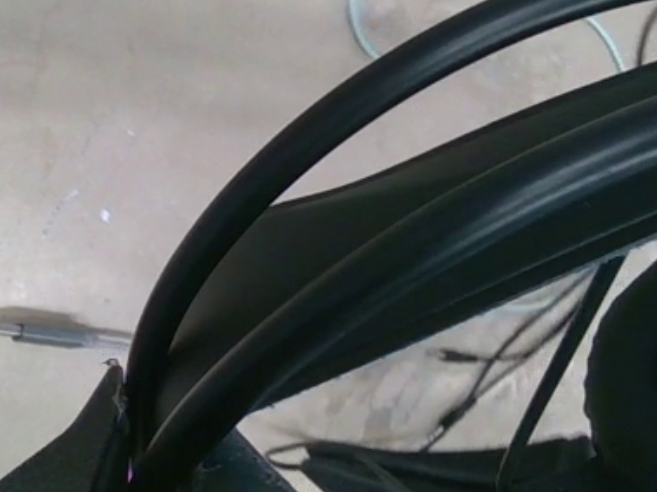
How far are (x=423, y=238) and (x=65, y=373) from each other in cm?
33.6

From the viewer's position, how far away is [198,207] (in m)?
0.41

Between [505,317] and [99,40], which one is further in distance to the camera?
[505,317]

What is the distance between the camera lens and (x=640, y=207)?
0.10 meters

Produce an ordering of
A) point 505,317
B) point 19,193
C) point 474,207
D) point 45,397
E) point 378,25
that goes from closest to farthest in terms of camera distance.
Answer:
1. point 474,207
2. point 19,193
3. point 45,397
4. point 378,25
5. point 505,317

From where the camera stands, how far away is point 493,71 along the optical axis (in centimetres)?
51.2

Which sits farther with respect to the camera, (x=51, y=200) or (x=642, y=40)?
(x=642, y=40)

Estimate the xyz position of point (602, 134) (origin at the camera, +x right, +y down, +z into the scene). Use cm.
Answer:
(3.0, -1.2, 8.9)

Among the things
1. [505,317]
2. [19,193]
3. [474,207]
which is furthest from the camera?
[505,317]

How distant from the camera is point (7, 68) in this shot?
0.32 meters

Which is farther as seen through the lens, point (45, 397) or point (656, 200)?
point (45, 397)

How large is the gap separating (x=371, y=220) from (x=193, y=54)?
0.29 m

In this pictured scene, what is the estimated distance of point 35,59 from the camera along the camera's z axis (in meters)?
0.33

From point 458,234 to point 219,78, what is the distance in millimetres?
322

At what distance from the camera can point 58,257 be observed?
1.191 feet

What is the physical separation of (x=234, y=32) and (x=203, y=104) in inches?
1.62

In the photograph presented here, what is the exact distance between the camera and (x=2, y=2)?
316 millimetres

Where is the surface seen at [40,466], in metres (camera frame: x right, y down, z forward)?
(-0.037, 0.028, 0.091)

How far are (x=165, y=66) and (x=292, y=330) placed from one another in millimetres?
306

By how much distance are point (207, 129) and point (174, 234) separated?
0.06 metres

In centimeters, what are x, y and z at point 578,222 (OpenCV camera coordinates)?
(3.1, -0.3, 10.1)

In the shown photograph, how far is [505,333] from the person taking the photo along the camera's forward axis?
23.49 inches

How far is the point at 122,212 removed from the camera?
378mm
